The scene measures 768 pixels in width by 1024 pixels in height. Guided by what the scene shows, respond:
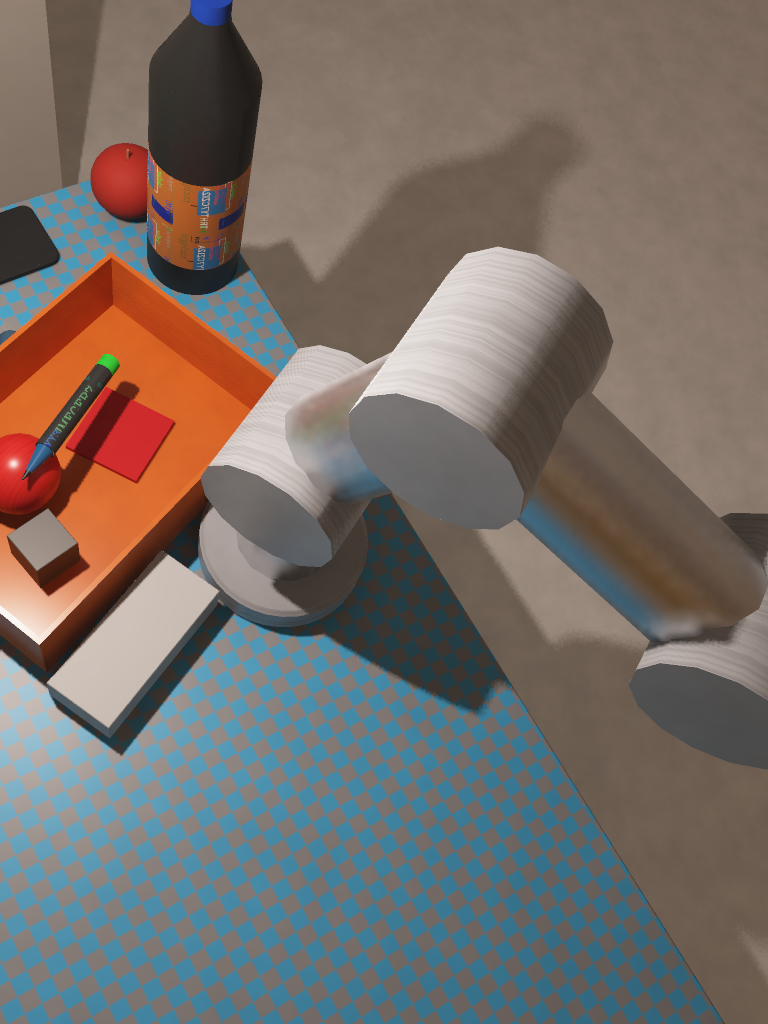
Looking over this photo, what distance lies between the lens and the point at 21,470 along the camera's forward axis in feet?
2.867

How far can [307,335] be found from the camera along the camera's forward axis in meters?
1.777

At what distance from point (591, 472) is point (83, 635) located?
0.477m

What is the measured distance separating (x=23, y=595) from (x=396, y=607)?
1.025 feet

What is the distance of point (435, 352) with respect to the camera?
0.581 m

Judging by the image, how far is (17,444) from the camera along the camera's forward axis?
2.892ft

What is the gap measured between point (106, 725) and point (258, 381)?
1.051ft

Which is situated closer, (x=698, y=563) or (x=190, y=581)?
(x=698, y=563)

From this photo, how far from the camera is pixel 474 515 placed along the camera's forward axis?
2.051 ft

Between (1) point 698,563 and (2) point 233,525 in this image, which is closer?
(1) point 698,563

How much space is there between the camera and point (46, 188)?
1.601 m

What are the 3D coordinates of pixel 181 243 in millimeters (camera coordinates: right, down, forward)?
(-181, -240, 984)

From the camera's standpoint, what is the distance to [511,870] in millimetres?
890

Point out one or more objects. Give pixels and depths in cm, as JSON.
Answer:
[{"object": "tile", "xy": [120, 434], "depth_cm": 96.9}]

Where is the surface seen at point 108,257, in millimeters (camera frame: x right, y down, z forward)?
(-241, -222, 962)

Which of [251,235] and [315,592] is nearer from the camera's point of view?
[315,592]

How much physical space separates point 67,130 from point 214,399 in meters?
1.065

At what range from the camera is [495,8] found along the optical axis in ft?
7.144
